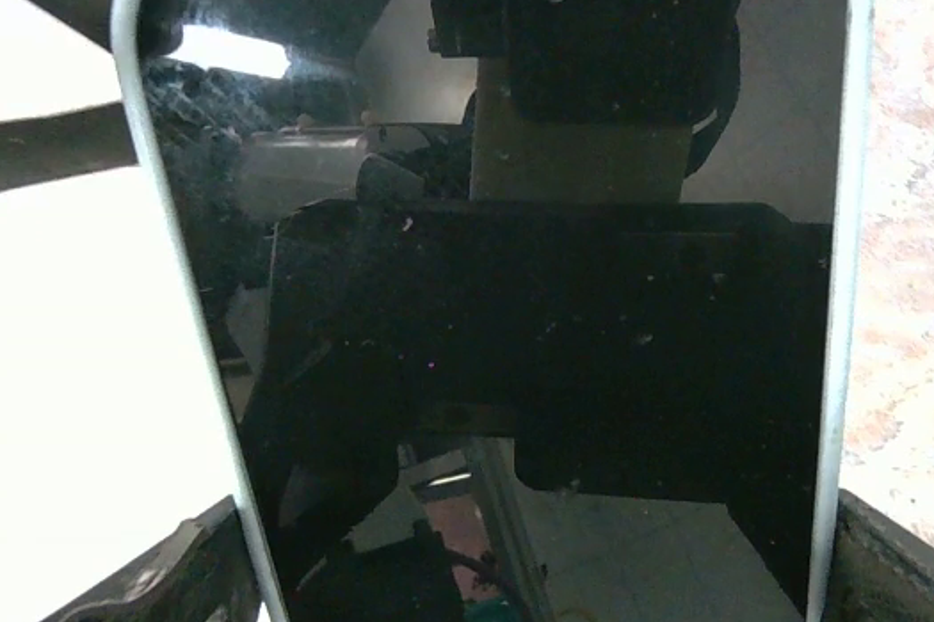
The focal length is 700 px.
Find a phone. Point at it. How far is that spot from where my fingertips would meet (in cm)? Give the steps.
Where the fingertips would meet: pixel (541, 528), depth ~ 9.5 cm
Phone: pixel (502, 159), depth ~ 7.5 cm
Ahead = object depth - fingertip depth = 7.5 - 9.5 = -2.0 cm
Right of the fingertips ~ -0.5 cm
Down from the fingertips ~ -4.7 cm
Straight-line distance = sqrt(ahead**2 + right**2 + down**2) = sqrt((-2.0)**2 + (-0.5)**2 + (-4.7)**2) = 5.1 cm
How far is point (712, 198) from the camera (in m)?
0.073
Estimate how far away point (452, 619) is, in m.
0.089
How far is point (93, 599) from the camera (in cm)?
6.5
